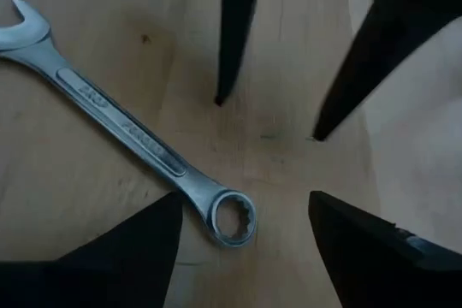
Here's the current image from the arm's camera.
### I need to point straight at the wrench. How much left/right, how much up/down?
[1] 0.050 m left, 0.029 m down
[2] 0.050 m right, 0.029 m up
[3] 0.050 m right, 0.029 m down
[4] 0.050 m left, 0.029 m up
[4]

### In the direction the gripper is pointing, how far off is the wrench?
0.007 m.

